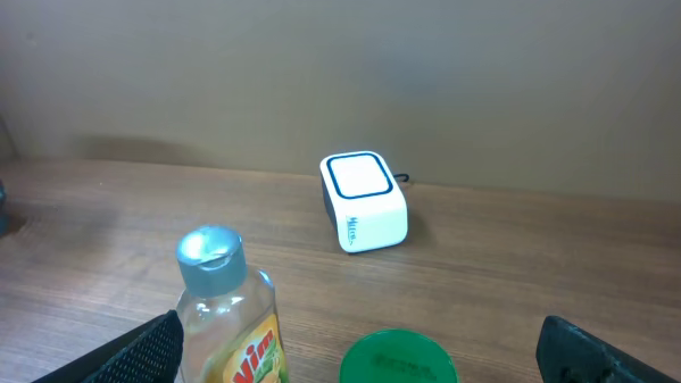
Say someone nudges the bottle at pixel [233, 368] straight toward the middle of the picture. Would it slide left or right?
Right.
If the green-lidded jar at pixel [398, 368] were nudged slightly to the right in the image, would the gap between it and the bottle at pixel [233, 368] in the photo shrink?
No.
